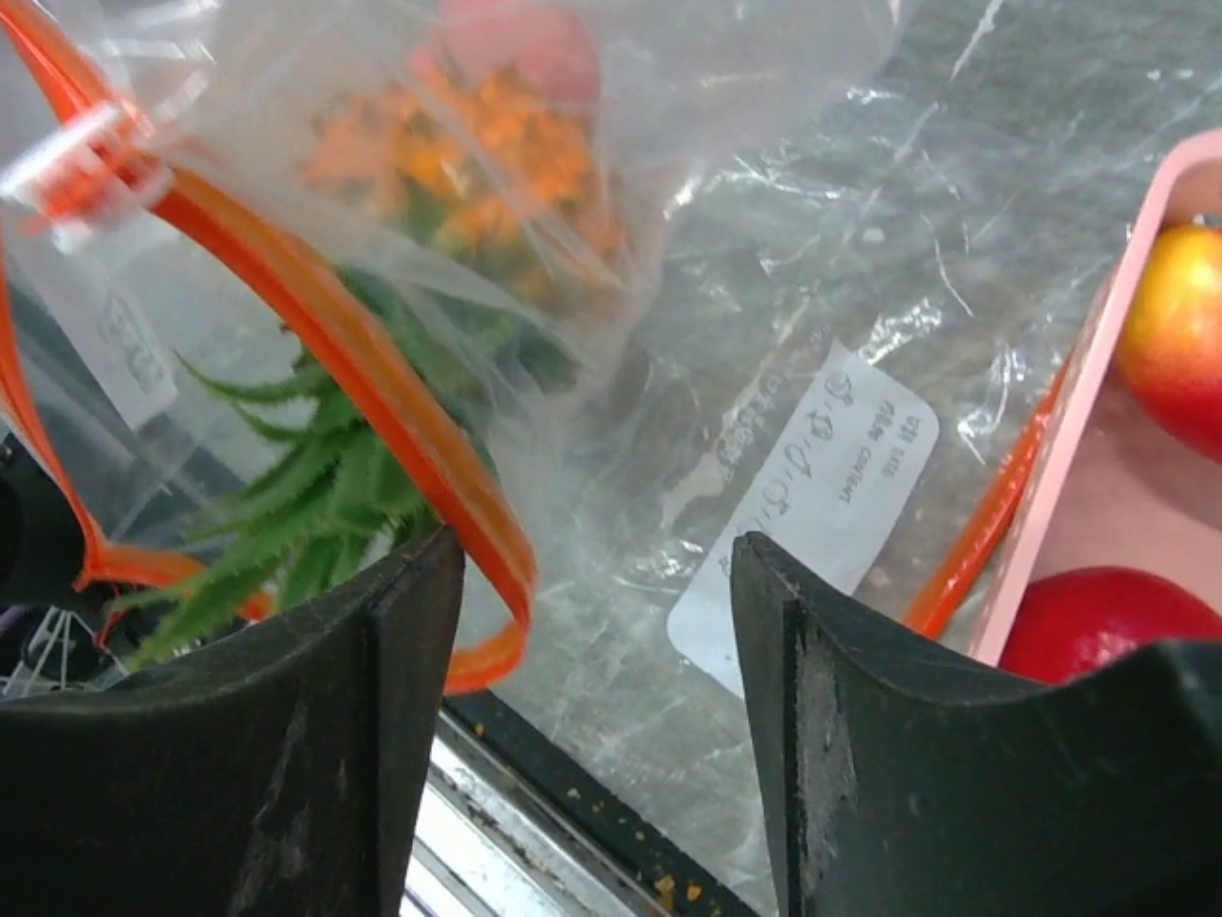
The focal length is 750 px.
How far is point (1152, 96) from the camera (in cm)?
29.3
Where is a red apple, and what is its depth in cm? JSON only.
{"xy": [1089, 616], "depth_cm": 21.5}
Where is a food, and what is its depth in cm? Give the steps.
Pixel: (1169, 354)
Edges: (1168, 230), (1168, 432)
Span in pixels = 432 - 230 = 202 px
Real span ≈ 6.3 cm
Depth = focal length × real span / span in pixels = 750 × 6.3 / 202 = 23.4 cm
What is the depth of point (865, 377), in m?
0.306
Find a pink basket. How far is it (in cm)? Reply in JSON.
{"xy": [1117, 495], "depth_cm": 27.0}
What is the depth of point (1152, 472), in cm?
26.8
